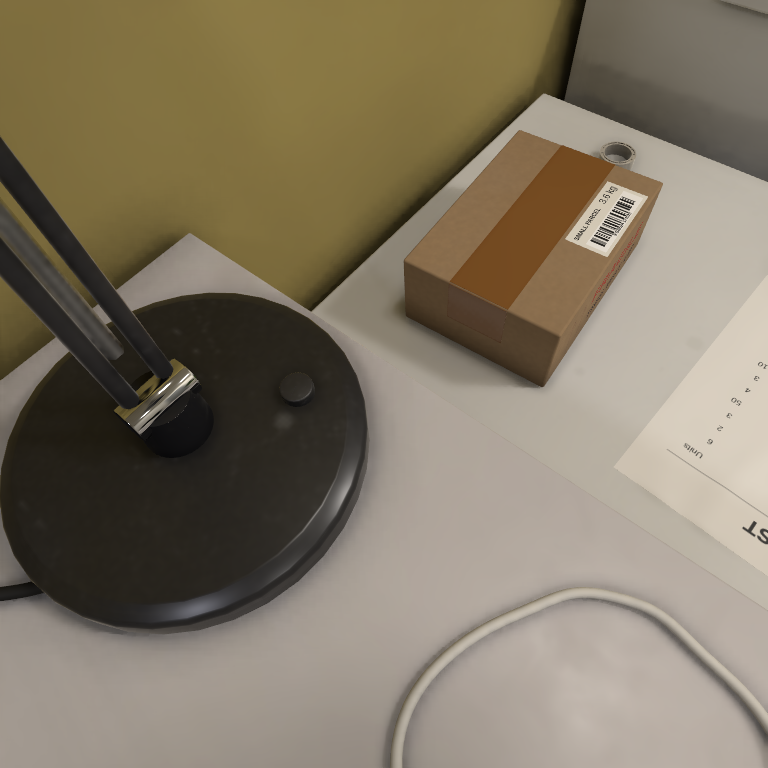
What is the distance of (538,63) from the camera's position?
0.648m

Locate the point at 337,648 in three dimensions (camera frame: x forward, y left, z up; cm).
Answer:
(24.1, 1.9, -10.6)

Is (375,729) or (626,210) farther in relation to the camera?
(626,210)

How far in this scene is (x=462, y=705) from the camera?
229 mm

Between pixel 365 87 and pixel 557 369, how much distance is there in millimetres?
259

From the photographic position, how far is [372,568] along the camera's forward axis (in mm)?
257

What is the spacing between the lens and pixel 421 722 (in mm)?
226

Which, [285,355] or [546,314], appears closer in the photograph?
[285,355]

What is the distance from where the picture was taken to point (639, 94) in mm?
658

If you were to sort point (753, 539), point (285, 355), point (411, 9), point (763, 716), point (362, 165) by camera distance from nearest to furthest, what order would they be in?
point (763, 716), point (285, 355), point (753, 539), point (411, 9), point (362, 165)

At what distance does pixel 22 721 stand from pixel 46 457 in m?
0.105

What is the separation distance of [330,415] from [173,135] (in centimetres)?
19.0

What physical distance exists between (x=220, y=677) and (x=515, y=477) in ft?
0.489

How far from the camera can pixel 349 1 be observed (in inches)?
15.27

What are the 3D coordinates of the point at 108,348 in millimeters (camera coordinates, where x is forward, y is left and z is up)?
(232, 106, 14)

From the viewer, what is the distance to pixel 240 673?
9.39 inches

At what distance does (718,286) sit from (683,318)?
0.162 ft

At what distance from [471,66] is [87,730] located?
55.8 centimetres

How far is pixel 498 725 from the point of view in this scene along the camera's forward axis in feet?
0.737

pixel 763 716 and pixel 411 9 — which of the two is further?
pixel 411 9

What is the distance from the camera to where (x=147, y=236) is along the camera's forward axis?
36.0 cm

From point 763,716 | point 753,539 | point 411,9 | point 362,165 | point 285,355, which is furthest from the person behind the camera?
point 362,165

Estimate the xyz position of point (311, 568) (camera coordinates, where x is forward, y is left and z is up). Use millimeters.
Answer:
(258, 31, -79)
